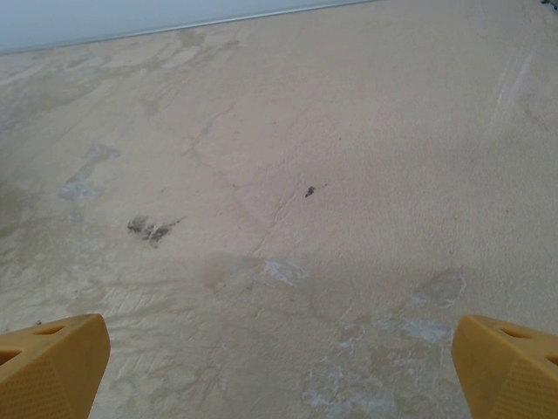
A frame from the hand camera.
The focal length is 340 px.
I need to know: is the point at column 127, row 363 over 30 cm from the camera? Answer: no
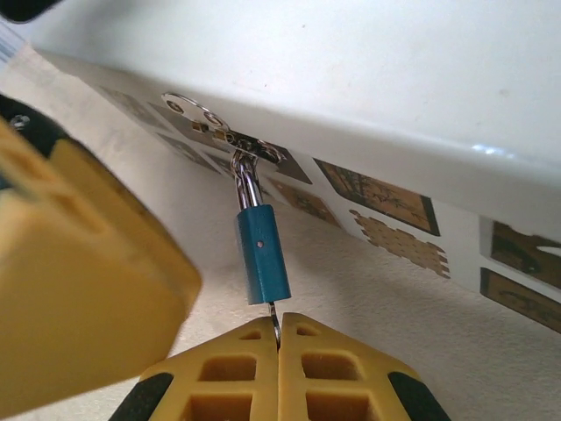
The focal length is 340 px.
I need to know: is the point at column 345, row 224 over 20 cm from the camera? Answer: no
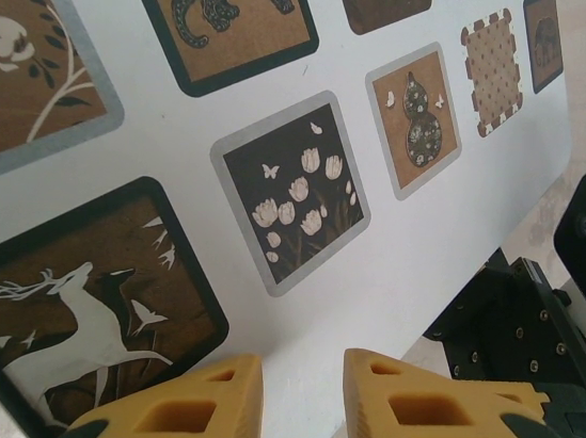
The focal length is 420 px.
I need to know: is the point at column 190, row 402 over 20 cm from the camera? Answer: no
